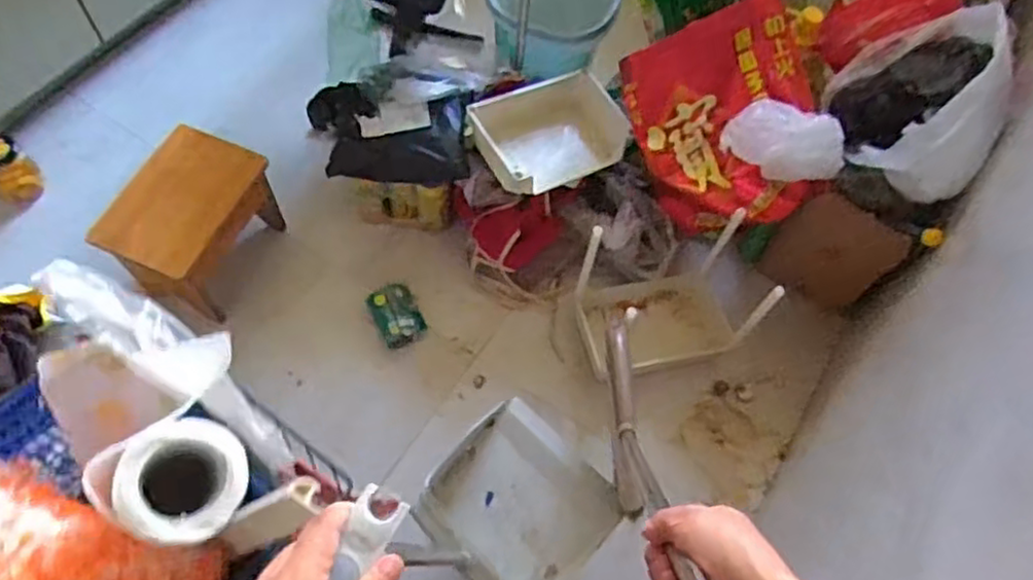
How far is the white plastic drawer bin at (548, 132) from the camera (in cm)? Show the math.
Endpoints: (483, 157), (621, 109)
Physical span ~ 28.8 cm
Span in the image = sqrt((621 - 483)**2 + (157 - 109)**2) = 146 px
Focal length ~ 720 px
Depth = focal length * physical span / span in the image = 720 * 28.8 / 146 = 142.0 cm
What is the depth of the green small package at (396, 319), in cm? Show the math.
Endpoints: (382, 286), (409, 344)
Physical span ~ 12.8 cm
Span in the image = sqrt((409 - 382)**2 + (344 - 286)**2) = 64 px
Depth = focal length * physical span / span in the image = 720 * 12.8 / 64 = 144.0 cm
